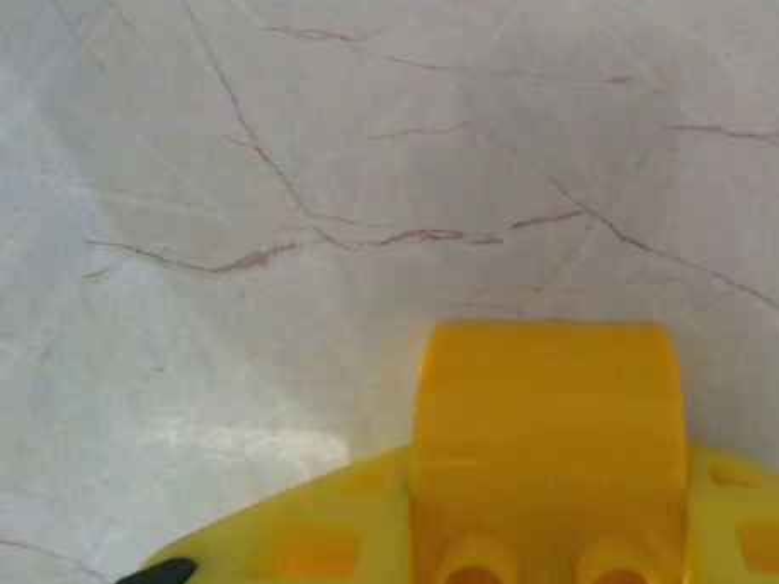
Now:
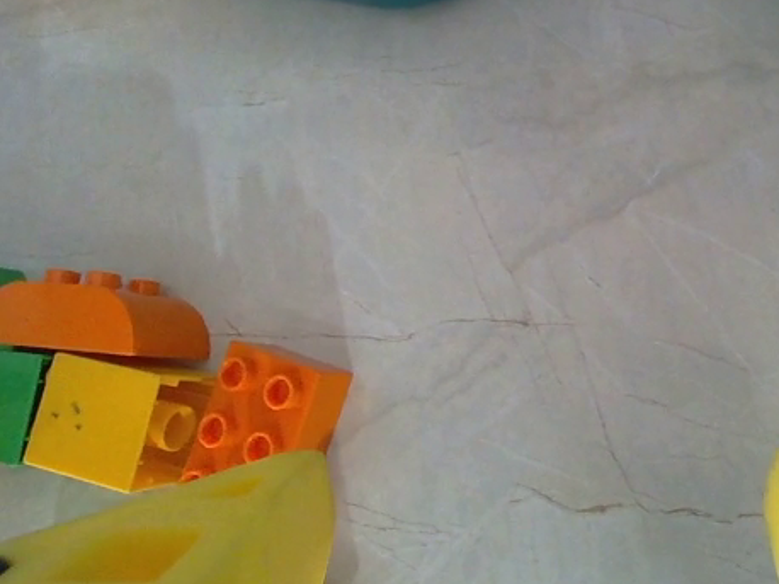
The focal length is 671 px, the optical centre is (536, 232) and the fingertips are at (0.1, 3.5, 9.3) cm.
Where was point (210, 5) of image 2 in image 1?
out of view
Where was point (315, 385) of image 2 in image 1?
out of view
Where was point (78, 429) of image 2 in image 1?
out of view
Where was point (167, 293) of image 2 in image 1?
out of view
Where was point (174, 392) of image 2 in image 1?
out of view
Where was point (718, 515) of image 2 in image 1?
[476, 231]
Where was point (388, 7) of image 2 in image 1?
out of view
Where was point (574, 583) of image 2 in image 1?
[235, 392]
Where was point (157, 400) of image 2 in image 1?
out of view
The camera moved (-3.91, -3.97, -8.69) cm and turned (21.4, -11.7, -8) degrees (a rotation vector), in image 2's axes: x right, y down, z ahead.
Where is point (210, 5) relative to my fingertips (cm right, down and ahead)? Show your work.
Same point in image 1: out of view, so can't triangulate
Depth ≈ 24.9 cm
Right of the camera = (x - centre x) · depth / focal length = (210 - 536) · 24.9 / 671 = -12.1 cm
Down from the camera = (y - centre y) · depth / focal length = (5 - 232) · 24.9 / 671 = -8.4 cm
From the fingertips = (right, down, depth) - fingertips = (-12.1, -8.4, 24.9) - (0.1, 3.5, 9.3) = (-12.2, -11.9, 15.6) cm
If I closed now, would that point be between the fingertips? no
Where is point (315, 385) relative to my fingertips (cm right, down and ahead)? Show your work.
Same point in image 1: out of view, so can't triangulate
Depth ≈ 18.5 cm
Right of the camera = (x - centre x) · depth / focal length = (315 - 536) · 18.5 / 671 = -6.1 cm
Down from the camera = (y - centre y) · depth / focal length = (385 - 232) · 18.5 / 671 = 4.2 cm
From the fingertips = (right, down, depth) - fingertips = (-6.1, 4.2, 18.5) - (0.1, 3.5, 9.3) = (-6.2, 0.7, 9.2) cm
If I closed now, would that point be between the fingertips? no
